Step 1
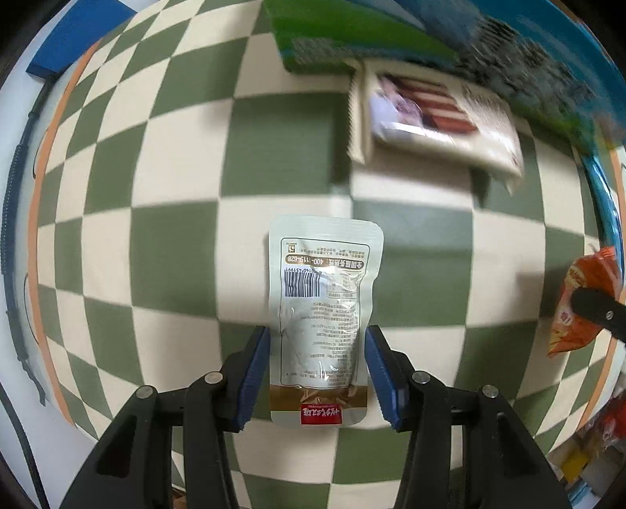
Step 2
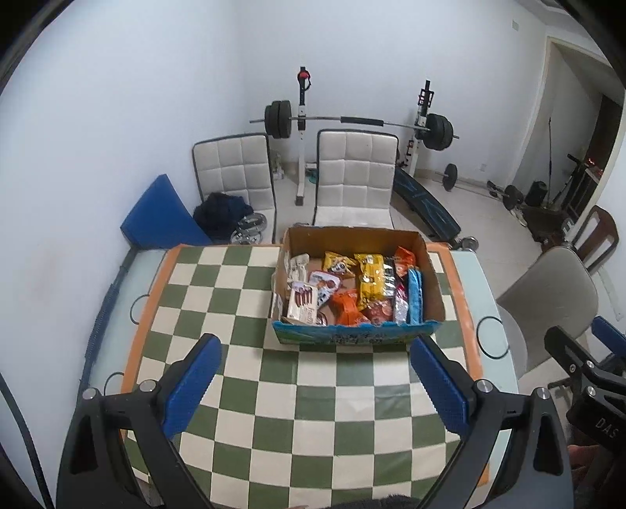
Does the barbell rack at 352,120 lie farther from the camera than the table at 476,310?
yes
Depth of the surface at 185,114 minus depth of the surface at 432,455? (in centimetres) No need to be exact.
52 cm, approximately.
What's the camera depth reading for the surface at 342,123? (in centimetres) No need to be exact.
Estimated at 185 cm.
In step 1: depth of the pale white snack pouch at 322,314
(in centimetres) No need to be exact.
12 cm from the camera.
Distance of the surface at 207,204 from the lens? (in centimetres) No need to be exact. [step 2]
Somewhere near 110 cm.
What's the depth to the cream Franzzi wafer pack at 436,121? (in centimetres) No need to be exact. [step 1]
About 10 cm from the camera.
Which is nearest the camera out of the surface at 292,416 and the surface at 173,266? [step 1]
Closer: the surface at 292,416
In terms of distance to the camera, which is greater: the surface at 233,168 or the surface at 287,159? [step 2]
Farther: the surface at 287,159
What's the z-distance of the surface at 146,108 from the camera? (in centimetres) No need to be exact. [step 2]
58 cm, roughly.
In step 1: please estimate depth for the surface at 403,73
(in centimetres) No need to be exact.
10 cm or so.
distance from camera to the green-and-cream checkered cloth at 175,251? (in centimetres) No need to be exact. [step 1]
That's 14 cm.
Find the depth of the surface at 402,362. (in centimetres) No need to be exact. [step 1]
Roughly 9 cm.
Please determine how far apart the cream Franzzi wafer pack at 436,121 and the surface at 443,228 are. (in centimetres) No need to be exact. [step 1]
The distance is about 6 cm.
